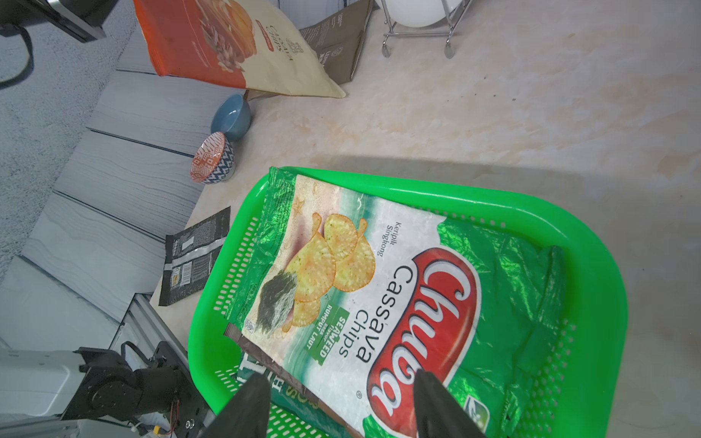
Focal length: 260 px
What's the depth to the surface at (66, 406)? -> Looks like 28.7 cm.
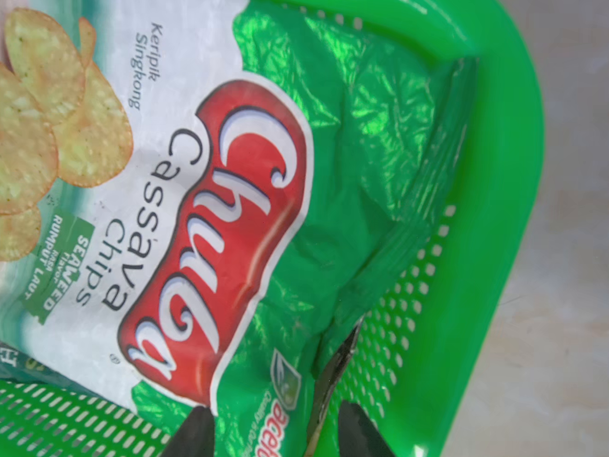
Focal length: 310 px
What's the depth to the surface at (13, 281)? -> Looks like 15.0 cm.
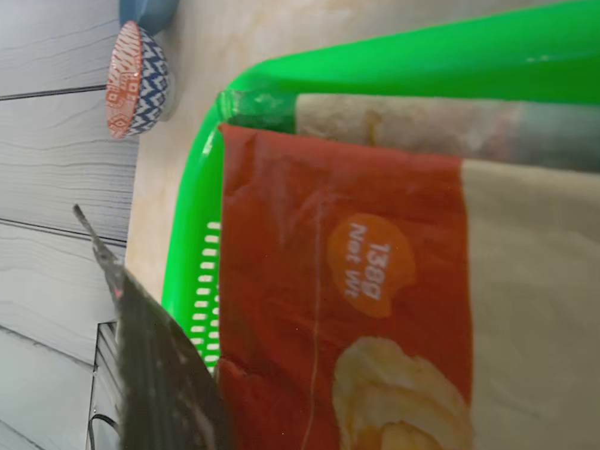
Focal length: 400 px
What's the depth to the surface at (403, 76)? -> Looks like 11.7 cm.
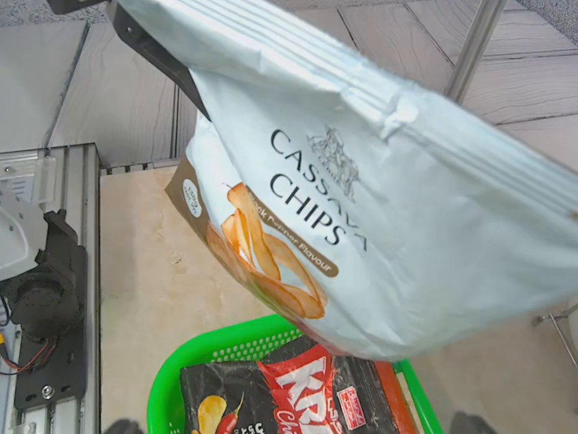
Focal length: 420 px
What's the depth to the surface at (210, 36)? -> Looks like 11.9 cm.
